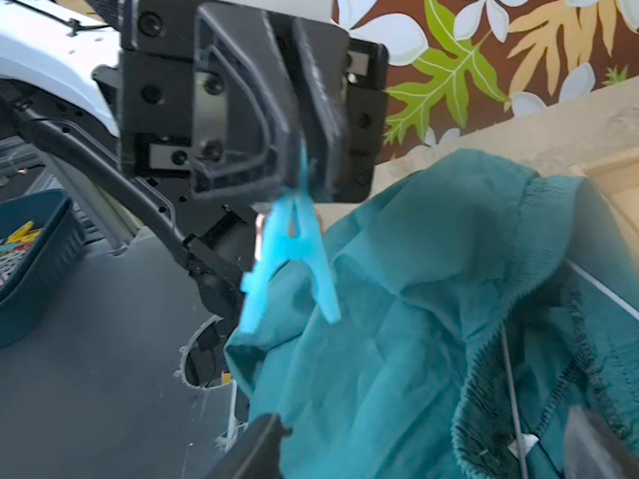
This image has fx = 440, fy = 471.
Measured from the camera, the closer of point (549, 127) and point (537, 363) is point (537, 363).
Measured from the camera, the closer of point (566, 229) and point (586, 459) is point (586, 459).
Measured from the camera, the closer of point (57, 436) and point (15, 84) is point (15, 84).
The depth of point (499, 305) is 25.2 cm.
